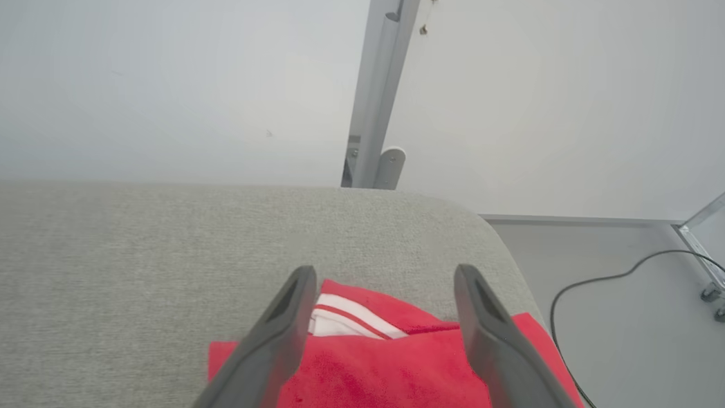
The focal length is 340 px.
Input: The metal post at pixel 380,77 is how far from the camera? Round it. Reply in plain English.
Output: It's about 48cm away.
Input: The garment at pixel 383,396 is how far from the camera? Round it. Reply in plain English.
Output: It's about 18cm away.
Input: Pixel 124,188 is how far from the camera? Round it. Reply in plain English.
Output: It's about 30cm away.
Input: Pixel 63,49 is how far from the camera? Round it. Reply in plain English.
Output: It's about 34cm away.
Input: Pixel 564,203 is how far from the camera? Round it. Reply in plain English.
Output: It's about 82cm away.
